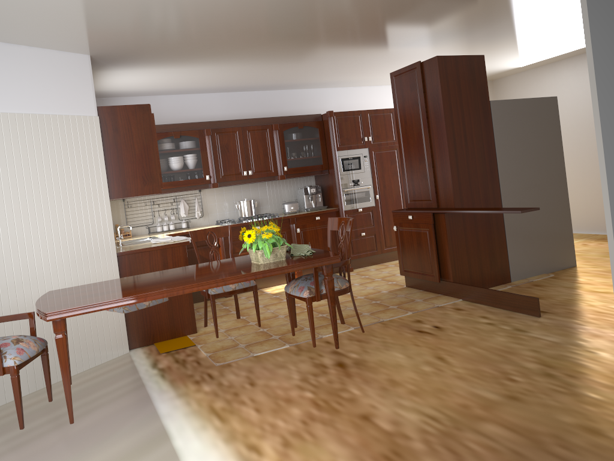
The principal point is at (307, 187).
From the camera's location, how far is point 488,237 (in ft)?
16.3

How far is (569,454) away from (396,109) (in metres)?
3.78

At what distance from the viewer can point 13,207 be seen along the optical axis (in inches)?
145

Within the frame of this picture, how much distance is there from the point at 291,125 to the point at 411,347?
3.62 meters

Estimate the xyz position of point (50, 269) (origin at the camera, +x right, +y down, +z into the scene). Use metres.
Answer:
(-1.87, 0.59, 3.86)

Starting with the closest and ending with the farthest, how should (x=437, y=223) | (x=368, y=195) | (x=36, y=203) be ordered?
(x=36, y=203), (x=437, y=223), (x=368, y=195)

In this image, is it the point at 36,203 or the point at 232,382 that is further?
the point at 36,203

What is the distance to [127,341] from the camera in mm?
4354

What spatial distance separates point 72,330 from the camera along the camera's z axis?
156 inches

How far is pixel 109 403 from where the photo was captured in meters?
3.29

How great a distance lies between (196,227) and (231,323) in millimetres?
1839

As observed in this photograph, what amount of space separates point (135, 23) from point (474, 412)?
321cm

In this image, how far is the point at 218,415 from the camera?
2.92 m

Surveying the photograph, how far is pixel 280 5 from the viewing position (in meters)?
3.68

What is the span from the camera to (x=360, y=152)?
6.88 m

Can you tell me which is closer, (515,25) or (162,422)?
(162,422)

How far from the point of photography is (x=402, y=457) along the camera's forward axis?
89.3 inches

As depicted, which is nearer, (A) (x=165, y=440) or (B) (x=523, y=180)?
(A) (x=165, y=440)

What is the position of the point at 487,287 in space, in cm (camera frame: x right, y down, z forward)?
(169, 93, 495)

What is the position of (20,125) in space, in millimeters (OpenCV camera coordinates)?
(-2043, -447, 3775)

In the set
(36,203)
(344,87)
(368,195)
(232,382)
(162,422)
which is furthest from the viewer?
(344,87)

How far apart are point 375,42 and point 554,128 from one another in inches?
81.1

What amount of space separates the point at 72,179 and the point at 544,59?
616cm
